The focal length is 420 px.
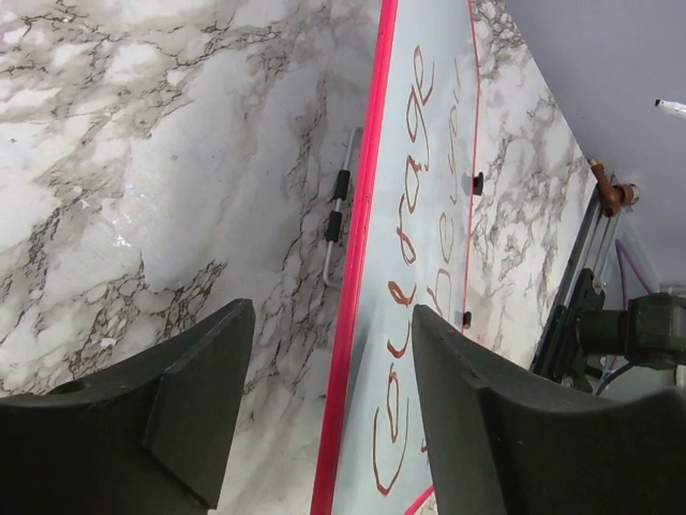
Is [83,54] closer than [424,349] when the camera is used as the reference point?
No

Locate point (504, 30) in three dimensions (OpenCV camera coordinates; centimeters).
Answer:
(22.0, -32.2, 57.8)

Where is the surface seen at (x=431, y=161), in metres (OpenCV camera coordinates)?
(0.052, -0.062, 0.256)

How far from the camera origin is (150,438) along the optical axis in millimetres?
73

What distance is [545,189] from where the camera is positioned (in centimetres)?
60.0

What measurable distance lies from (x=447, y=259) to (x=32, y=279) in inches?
10.71

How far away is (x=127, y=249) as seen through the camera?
0.884ft

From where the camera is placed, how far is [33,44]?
0.25m

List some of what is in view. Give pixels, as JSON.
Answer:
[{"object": "wire stand", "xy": [338, 204]}]

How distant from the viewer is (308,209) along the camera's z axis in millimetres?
355

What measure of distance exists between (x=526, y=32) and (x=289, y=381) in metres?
0.61

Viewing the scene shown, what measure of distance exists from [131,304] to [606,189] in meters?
0.74

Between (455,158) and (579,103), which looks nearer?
(455,158)

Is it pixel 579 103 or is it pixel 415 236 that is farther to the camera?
pixel 579 103

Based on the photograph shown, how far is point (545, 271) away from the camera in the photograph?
1.898ft

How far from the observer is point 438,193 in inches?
11.08

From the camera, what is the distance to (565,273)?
61.2 centimetres

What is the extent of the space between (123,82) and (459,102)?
255mm
